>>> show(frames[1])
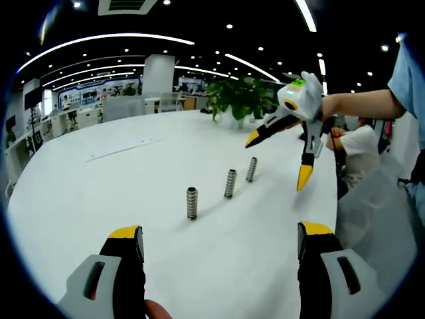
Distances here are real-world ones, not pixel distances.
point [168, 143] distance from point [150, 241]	36.9 centimeters
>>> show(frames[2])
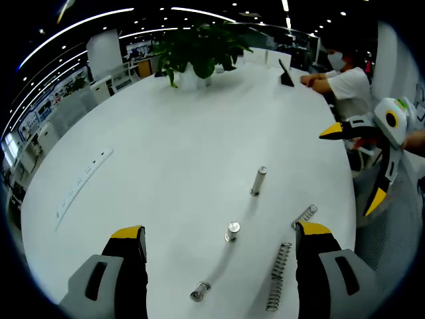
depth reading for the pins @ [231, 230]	12.6 centimeters
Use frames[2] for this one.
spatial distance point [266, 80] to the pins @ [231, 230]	76.0 centimeters
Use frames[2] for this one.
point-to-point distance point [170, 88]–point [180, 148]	42.7 centimeters
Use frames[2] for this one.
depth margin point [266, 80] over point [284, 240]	47.5 centimeters
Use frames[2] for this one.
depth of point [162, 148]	29.1 centimeters
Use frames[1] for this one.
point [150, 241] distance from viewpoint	15.7 centimeters
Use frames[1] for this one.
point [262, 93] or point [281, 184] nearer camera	Point [281, 184]
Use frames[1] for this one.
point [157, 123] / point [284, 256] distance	79.1 centimeters
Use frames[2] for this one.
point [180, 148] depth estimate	28.8 centimeters
